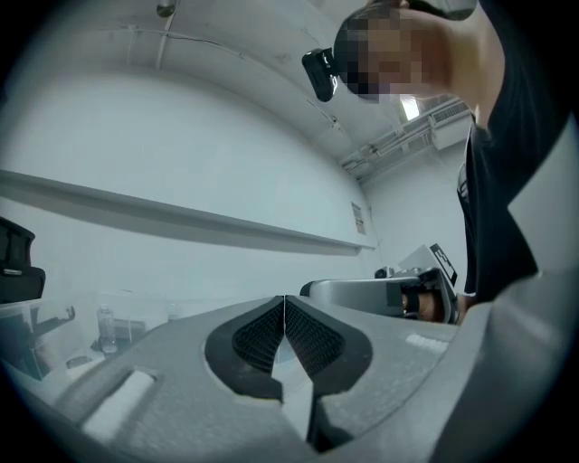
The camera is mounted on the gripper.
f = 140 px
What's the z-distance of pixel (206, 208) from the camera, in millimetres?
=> Depth: 760 mm.
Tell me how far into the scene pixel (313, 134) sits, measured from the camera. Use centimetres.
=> Depth: 189.2 cm.
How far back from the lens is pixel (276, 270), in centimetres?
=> 111.7 cm or so.
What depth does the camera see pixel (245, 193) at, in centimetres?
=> Maybe 96.9 cm.
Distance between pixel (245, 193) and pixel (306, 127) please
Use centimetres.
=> Estimated: 162.5 cm.
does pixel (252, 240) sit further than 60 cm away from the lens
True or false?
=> True.
